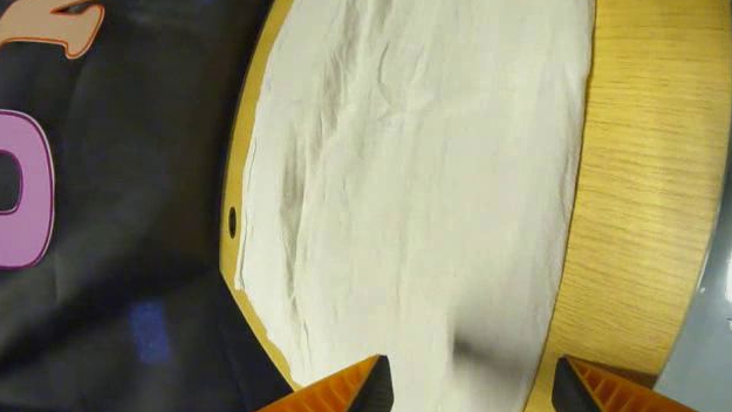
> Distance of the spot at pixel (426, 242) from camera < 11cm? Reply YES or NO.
NO
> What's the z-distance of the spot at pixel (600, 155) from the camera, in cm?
11.1cm
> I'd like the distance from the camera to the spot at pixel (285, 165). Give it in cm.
36.3cm
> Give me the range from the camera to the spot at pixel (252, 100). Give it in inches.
22.8in
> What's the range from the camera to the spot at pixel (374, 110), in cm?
23.5cm
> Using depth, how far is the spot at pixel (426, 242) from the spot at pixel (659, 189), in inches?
4.6in
